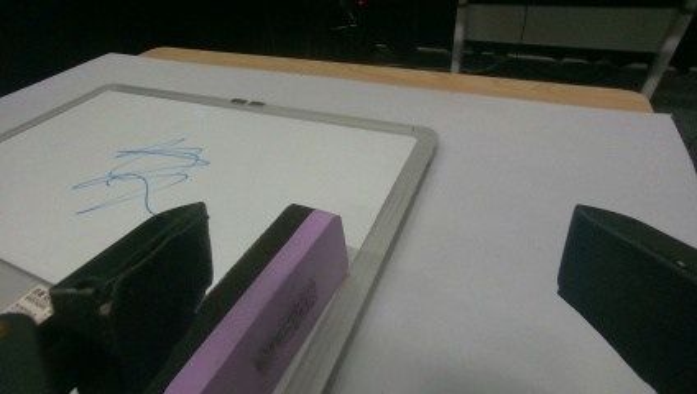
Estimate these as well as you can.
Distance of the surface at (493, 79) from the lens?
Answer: The depth is 45.6 centimeters.
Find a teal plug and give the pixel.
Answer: I don't see any teal plug in this image.
